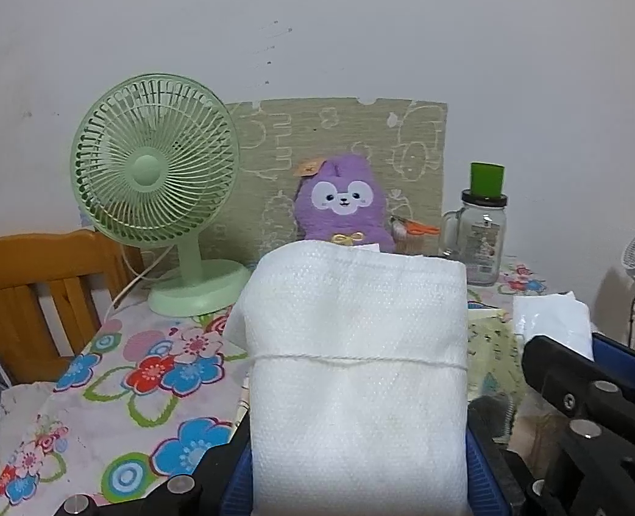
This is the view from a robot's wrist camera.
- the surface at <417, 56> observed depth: 554 mm
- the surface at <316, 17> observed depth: 529 mm
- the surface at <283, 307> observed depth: 100 mm
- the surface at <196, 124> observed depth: 393 mm
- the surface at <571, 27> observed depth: 510 mm
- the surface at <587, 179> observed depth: 621 mm
